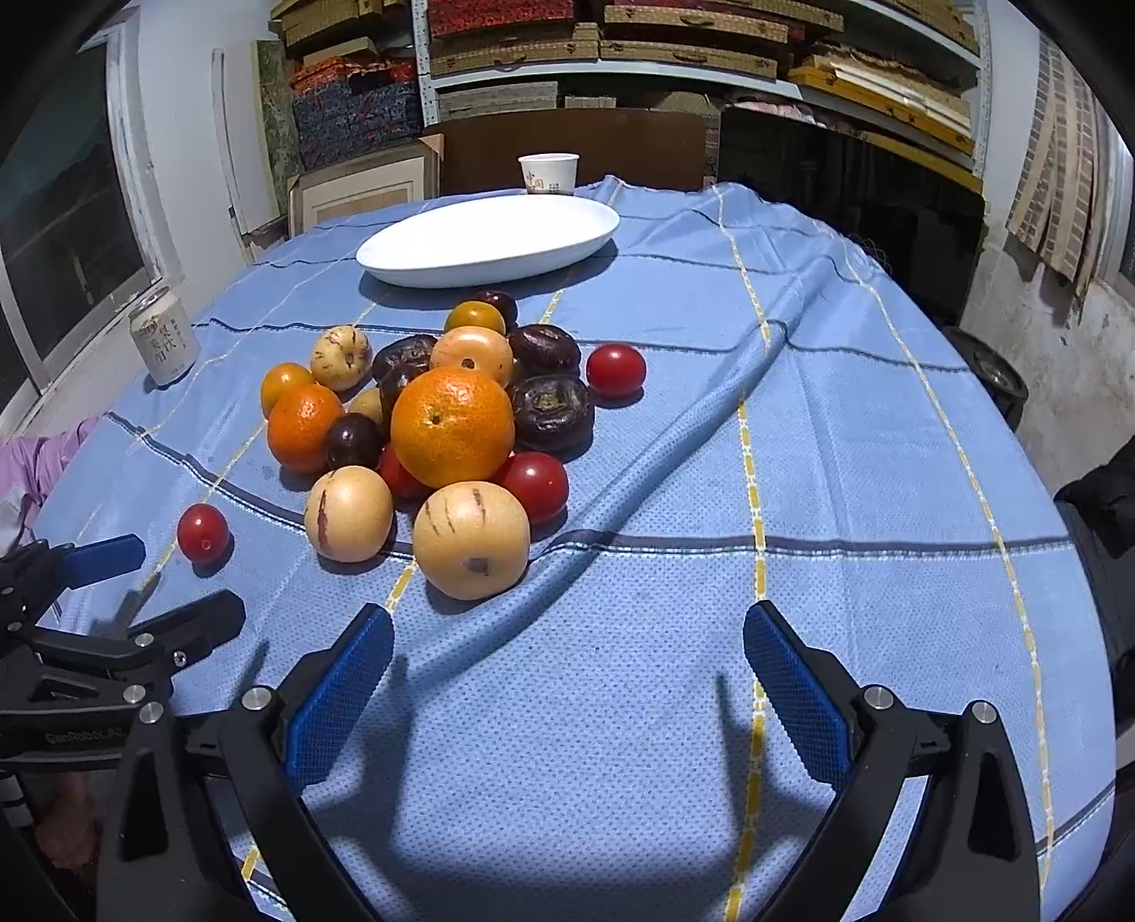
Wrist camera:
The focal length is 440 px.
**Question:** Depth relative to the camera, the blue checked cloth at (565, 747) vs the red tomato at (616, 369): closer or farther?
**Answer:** closer

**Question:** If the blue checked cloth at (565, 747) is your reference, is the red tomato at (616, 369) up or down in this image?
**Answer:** up

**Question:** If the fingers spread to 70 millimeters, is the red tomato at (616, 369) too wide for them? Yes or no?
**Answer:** no

